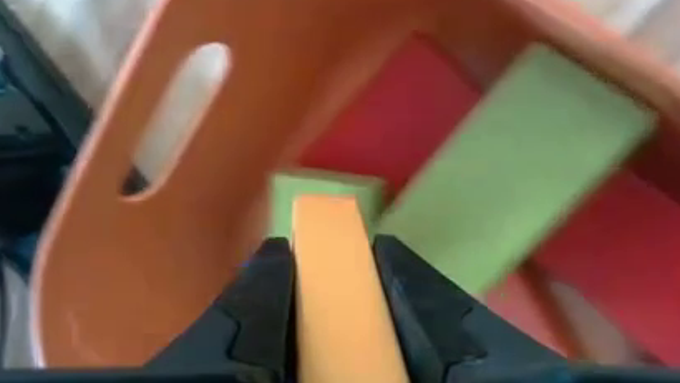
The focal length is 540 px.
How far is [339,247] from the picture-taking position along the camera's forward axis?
9.7 centimetres

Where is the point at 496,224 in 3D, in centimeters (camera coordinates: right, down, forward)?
(3.7, 0.8, 13.5)

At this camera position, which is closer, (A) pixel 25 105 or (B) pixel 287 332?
(B) pixel 287 332

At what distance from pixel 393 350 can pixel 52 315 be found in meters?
0.106

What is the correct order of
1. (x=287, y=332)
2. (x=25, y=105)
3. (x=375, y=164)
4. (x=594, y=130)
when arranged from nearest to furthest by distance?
(x=287, y=332), (x=594, y=130), (x=375, y=164), (x=25, y=105)

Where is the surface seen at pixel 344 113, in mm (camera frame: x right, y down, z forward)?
(1, -25, 176)

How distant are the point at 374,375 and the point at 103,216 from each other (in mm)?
100

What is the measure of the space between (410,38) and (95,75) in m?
0.139

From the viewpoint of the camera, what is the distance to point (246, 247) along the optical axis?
195 millimetres

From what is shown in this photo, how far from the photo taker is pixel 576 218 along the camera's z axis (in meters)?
0.153

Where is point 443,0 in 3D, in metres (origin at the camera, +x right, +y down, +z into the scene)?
(0.029, -0.053, 0.152)

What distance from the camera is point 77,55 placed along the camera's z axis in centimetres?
22.2

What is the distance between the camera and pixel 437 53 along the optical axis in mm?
162

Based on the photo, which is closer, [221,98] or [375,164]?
[221,98]

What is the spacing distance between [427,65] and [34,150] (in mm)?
139

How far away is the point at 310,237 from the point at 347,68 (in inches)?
3.49

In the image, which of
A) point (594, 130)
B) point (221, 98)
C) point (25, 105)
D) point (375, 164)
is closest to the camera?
point (594, 130)

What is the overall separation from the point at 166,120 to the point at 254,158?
0.055 meters

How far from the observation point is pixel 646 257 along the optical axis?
148mm

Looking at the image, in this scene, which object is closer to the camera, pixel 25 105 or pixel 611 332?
pixel 611 332

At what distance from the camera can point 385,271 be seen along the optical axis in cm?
9.1

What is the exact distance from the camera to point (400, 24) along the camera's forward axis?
0.533 ft

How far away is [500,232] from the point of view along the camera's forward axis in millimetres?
135
